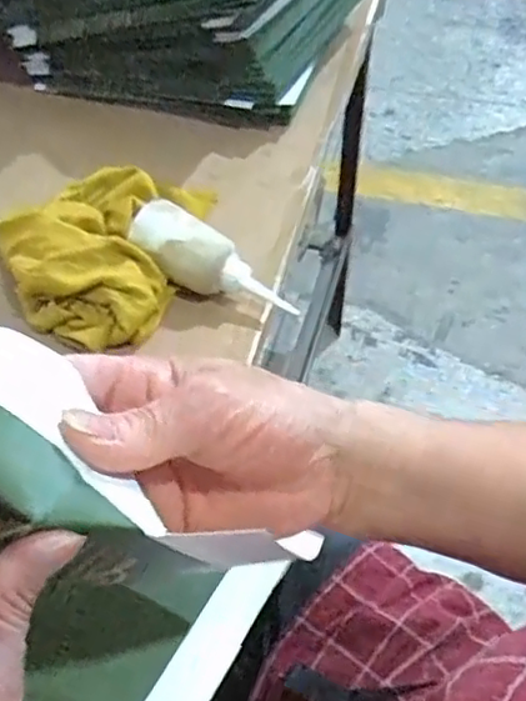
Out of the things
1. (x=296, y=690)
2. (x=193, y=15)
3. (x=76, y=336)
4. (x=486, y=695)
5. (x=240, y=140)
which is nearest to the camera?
(x=486, y=695)

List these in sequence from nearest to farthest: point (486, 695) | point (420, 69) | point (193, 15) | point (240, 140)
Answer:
1. point (486, 695)
2. point (193, 15)
3. point (240, 140)
4. point (420, 69)

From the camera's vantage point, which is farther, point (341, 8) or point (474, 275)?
point (474, 275)

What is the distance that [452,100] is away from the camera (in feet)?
8.666

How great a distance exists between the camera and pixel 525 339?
174.0 centimetres

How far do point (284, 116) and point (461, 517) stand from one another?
667 millimetres

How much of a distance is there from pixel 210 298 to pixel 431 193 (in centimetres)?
164.5

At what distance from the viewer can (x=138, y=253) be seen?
661 mm

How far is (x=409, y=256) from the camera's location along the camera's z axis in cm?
193.8

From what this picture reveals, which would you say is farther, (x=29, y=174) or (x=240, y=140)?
(x=240, y=140)

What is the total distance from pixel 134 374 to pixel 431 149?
227.3cm

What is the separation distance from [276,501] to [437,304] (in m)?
1.598

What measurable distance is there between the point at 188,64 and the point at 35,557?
30.12 inches

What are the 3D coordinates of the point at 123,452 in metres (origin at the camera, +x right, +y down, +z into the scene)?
(-0.045, 0.033, 0.230)

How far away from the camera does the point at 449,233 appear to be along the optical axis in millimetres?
2020

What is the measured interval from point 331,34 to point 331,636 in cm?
86.3

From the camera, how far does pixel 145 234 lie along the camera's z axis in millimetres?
667

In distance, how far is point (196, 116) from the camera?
90.9 centimetres

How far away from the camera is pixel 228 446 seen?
0.806 feet

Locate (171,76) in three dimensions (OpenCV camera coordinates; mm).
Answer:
(-108, -319, 883)

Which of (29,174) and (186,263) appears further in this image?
(29,174)

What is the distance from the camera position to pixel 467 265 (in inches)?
74.89

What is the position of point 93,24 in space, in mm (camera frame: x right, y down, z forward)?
(-197, -375, 870)
